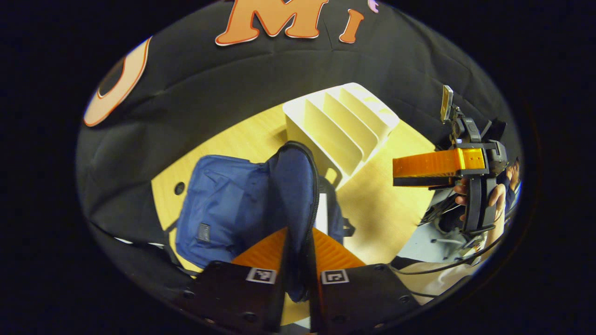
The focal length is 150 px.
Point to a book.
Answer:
(321,213)

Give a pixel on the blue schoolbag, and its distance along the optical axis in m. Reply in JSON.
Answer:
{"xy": [223, 213], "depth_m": 0.300}

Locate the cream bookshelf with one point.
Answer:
(340, 125)

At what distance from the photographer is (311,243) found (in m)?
0.10

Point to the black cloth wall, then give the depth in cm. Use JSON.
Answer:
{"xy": [196, 79], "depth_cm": 26.0}

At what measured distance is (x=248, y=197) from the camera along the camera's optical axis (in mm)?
331

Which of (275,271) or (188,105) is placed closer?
(275,271)

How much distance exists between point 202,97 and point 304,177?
435 mm

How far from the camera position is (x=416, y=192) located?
409 mm

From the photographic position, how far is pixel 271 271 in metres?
0.06

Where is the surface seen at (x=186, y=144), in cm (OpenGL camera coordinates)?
(-41.6, 10.5, -43.8)

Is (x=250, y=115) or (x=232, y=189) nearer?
(x=232, y=189)

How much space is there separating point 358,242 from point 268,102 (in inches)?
26.32

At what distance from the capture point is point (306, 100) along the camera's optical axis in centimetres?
37.8

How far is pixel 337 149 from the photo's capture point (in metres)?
0.41

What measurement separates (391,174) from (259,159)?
46.7cm

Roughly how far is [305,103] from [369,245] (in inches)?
19.58

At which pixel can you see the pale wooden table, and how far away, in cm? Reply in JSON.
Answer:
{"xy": [382, 210], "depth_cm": 38.8}

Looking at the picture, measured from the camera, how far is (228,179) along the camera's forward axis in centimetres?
34.3

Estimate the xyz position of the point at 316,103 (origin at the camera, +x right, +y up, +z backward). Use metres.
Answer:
(0.060, 0.231, -0.419)

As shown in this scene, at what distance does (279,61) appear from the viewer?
400mm

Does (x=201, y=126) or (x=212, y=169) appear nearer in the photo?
(x=212, y=169)
